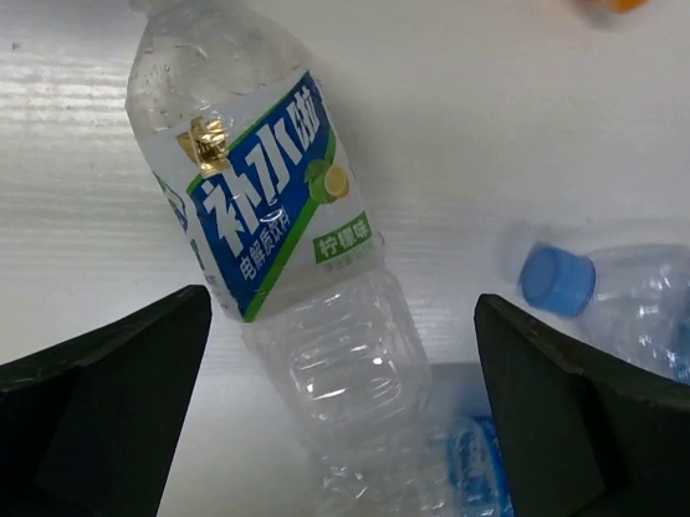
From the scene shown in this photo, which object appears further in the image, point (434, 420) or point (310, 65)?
point (434, 420)

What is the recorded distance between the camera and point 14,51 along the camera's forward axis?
7.48 inches

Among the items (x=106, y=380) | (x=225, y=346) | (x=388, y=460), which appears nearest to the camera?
(x=106, y=380)

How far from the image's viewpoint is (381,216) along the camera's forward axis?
0.234 meters

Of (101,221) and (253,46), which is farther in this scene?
(101,221)

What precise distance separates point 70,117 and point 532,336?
0.194 meters

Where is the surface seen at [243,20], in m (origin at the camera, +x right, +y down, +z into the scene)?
(-0.034, -0.081, 0.164)

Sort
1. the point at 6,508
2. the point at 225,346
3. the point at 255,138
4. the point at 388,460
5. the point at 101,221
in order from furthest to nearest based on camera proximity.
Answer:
the point at 388,460 > the point at 225,346 > the point at 101,221 > the point at 255,138 > the point at 6,508

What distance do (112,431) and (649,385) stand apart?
9.7cm

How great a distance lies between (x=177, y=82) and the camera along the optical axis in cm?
15.6

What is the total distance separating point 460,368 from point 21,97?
236 mm

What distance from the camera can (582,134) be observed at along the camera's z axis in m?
0.244

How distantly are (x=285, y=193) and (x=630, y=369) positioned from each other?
0.365 feet

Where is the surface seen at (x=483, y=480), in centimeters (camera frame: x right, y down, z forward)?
(6.5, 10.4, 22.8)

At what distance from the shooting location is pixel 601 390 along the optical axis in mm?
75

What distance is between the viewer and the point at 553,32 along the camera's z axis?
0.229 meters

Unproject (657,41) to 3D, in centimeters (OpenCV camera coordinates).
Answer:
(15.9, -11.1, 24.0)

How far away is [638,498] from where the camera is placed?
6.5cm

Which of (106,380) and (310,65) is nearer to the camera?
(106,380)

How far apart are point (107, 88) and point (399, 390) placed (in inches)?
7.72

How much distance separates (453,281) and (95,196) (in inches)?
6.70

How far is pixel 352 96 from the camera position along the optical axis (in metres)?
0.218

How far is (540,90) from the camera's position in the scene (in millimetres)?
234
